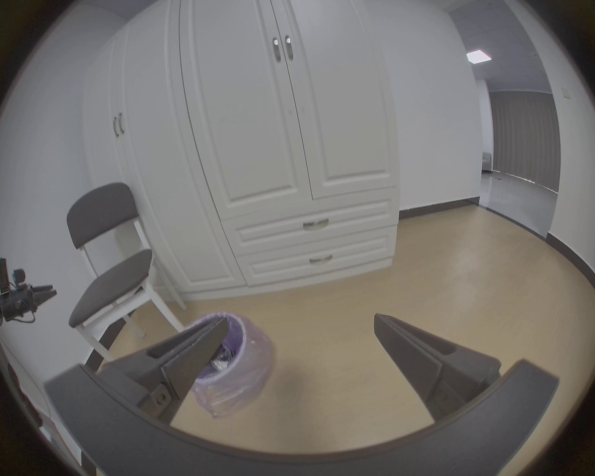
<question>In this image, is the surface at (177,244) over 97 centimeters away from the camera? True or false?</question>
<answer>false</answer>
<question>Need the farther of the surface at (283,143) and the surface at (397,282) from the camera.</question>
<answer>It's the surface at (397,282).</answer>
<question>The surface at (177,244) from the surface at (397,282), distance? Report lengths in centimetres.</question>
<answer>I'd say 111.7 centimeters.</answer>
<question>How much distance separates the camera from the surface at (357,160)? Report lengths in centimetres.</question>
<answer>That's 57.1 centimeters.</answer>
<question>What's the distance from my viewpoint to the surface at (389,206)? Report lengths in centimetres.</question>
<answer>Somewhere near 65.9 centimeters.</answer>
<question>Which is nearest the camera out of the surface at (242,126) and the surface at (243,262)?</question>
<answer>The surface at (242,126) sits closer.</answer>
